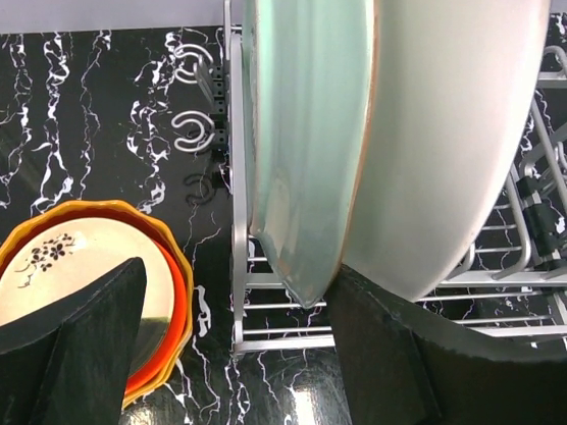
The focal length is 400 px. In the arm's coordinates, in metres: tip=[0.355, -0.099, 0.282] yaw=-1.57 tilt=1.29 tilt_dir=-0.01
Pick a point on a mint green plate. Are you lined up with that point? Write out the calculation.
Mint green plate: at (309, 21)
Where the gripper would land if it went straight down: (226, 349)
Error right in the image: about 0.013 m
Error up in the image: about 0.037 m
Image right, in the arm's axes = (cos(yaw), sin(yaw)) = (cos(-1.57), sin(-1.57)) = (0.001, -1.000)
Image up, in the arm's axes = (-sin(yaw), cos(yaw)) = (1.000, 0.001)
Move = error right * image right + error up * image up = 0.013 * (0.001, -1.000) + 0.037 * (1.000, 0.001) = (0.037, -0.013) m
Goal = tip + move = (0.355, -0.099) + (0.037, -0.013) = (0.392, -0.112) m
Length of the move = sqrt(0.037^2 + (-0.013)^2) = 0.039 m
Lined up (within 0.02 m)? 0.039 >= 0.02, so no
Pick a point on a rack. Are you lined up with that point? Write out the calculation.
Rack: at (509, 279)
Where the gripper would land if it went straight down: (226, 349)
Error right in the image: about 0.169 m
Error up in the image: about 0.023 m
Image right, in the arm's axes = (cos(yaw), sin(yaw)) = (cos(-1.57), sin(-1.57)) = (0.001, -1.000)
Image up, in the arm's axes = (-sin(yaw), cos(yaw)) = (1.000, 0.001)
Move = error right * image right + error up * image up = 0.169 * (0.001, -1.000) + 0.023 * (1.000, 0.001) = (0.023, -0.169) m
Goal = tip + move = (0.355, -0.099) + (0.023, -0.169) = (0.378, -0.268) m
Length of the move = sqrt(0.023^2 + (-0.169)^2) = 0.171 m
Lined up (within 0.02 m)? 0.171 >= 0.02, so no
